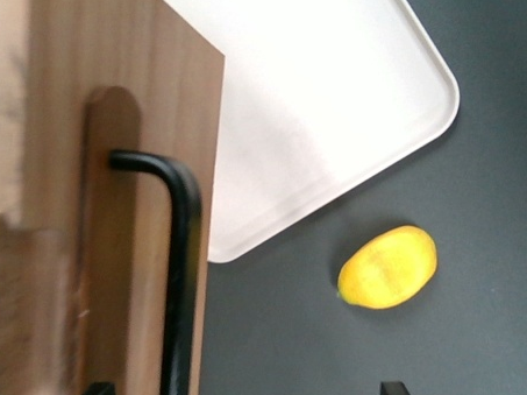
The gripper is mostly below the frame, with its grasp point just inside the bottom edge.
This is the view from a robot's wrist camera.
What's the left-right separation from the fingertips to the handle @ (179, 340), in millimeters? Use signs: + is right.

-19

